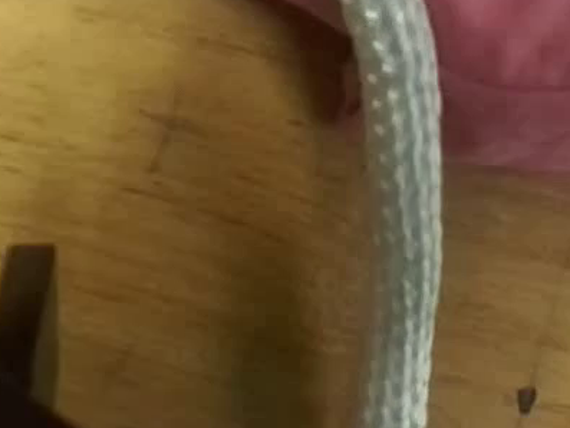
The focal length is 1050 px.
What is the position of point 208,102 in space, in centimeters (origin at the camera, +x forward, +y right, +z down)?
(21.8, -1.6, -2.3)

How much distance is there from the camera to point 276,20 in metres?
0.219

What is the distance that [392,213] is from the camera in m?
0.202

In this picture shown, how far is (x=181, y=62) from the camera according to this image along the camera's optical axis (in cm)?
21.4

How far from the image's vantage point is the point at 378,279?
0.211 meters

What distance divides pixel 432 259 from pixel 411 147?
0.025 meters

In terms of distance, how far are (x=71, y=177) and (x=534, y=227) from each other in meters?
0.104

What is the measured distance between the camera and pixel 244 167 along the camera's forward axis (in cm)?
22.3

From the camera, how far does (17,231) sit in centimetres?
21.1

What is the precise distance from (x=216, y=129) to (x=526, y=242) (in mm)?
76

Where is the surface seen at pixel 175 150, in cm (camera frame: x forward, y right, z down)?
(21.7, -2.3, -1.3)

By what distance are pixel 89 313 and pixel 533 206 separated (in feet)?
0.332

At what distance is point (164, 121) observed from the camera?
215 mm

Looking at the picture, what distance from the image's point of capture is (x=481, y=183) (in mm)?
239

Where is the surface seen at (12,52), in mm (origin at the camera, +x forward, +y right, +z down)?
(203, -54, -32)

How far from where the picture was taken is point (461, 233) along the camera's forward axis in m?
0.240
